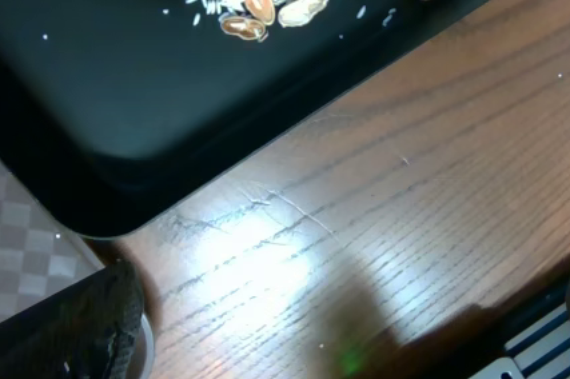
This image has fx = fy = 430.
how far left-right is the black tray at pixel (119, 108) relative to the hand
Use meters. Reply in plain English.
Seen from the wrist camera, the black tray at pixel (119, 108) is offset from the fingertips by 0.113 meters left.

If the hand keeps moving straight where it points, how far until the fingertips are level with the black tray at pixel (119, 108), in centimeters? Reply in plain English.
To be level with the black tray at pixel (119, 108), the gripper must still advance 12.9 centimeters.

